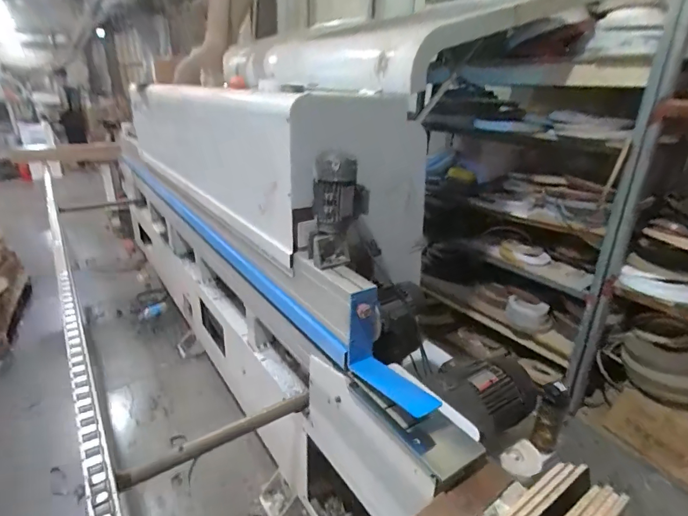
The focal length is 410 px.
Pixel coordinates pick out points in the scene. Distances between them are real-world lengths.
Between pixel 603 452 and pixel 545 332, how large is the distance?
0.581 metres

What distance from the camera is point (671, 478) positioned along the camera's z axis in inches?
69.10

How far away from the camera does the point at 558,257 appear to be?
2084 mm

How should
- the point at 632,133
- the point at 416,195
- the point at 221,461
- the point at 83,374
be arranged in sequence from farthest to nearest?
1. the point at 221,461
2. the point at 632,133
3. the point at 416,195
4. the point at 83,374

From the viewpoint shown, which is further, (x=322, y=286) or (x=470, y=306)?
(x=470, y=306)

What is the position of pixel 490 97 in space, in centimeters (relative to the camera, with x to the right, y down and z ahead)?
(81.7, -89.8, 229.1)

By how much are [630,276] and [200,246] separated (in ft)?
6.639

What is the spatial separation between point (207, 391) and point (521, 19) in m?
2.178

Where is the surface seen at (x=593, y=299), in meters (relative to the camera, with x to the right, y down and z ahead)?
(1.153, 0.190, 1.896)

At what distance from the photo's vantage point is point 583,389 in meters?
2.016

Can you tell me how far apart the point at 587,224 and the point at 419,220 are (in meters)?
0.962

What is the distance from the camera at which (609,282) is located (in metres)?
1.765

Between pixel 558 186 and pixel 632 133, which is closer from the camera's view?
pixel 632 133

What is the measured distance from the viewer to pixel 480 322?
7.863 feet

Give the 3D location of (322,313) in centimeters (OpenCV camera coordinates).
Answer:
(-5.9, 15.0, 110.7)

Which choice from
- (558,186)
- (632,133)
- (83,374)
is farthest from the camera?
(558,186)

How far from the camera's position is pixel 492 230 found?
232.8cm

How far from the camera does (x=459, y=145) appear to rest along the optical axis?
252.9cm

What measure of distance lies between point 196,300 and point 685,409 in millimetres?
2398

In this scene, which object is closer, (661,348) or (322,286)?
(322,286)

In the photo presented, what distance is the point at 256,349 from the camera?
5.462 ft

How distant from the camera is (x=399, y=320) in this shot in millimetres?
1150

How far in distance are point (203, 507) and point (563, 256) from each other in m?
1.973
